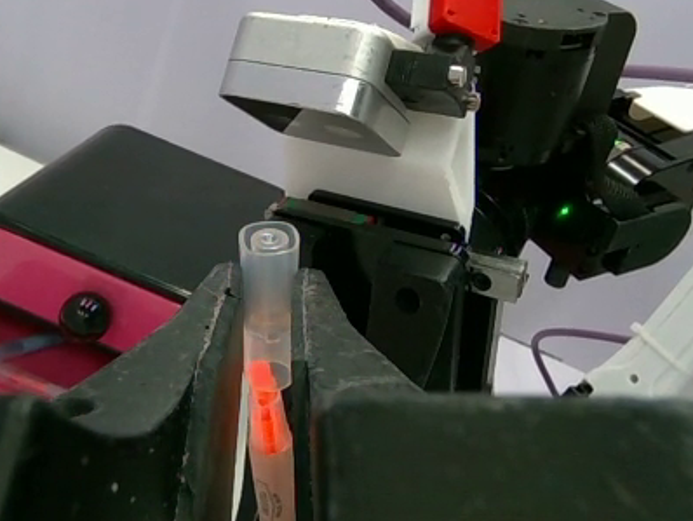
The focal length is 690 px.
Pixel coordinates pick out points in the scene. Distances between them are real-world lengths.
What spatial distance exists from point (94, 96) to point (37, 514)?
0.870 m

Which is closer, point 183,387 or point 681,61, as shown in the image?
point 183,387

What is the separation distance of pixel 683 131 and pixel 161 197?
329mm

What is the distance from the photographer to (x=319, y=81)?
159 mm

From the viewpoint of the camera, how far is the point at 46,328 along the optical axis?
17.54 inches

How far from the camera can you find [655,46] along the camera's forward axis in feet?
2.301

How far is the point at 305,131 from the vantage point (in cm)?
19.0

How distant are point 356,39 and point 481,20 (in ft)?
0.109

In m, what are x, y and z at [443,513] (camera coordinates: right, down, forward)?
(0.004, 0.011, 0.032)

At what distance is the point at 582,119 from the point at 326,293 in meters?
0.177

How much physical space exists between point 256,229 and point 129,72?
2.446 feet

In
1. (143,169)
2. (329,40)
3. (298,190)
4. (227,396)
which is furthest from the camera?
(143,169)

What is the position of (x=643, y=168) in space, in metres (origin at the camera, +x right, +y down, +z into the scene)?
(0.121, -0.038, 0.287)

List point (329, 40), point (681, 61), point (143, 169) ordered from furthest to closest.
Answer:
point (681, 61) → point (143, 169) → point (329, 40)

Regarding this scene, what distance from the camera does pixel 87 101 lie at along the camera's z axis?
0.833 metres

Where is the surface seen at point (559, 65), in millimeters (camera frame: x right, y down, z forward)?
(70, -64, 225)

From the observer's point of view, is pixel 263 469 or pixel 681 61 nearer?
pixel 263 469

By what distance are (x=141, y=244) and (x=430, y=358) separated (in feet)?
0.937

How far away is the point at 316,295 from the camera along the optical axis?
4.89 inches

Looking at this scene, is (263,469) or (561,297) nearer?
(263,469)

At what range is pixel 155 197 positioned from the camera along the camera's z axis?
477mm

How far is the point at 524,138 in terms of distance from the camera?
0.241 m

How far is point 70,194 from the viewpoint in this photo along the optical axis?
44.1cm
